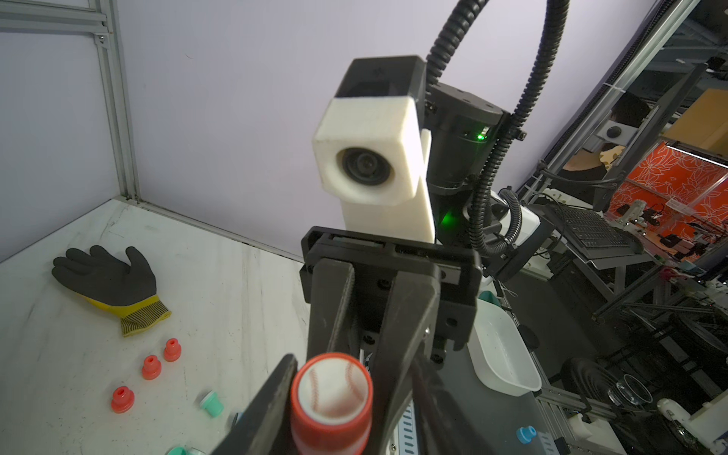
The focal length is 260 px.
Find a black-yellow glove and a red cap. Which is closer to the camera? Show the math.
Black-yellow glove: at (117, 286), depth ≈ 50.4 cm
Red cap: at (122, 399), depth ≈ 37.9 cm
Depths: 37.9 < 50.4
Closer to the camera: red cap
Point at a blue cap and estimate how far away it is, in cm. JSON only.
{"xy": [527, 432], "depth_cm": 58.0}
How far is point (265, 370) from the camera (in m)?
0.51
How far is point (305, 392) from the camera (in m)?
0.08
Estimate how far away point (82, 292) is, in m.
0.47
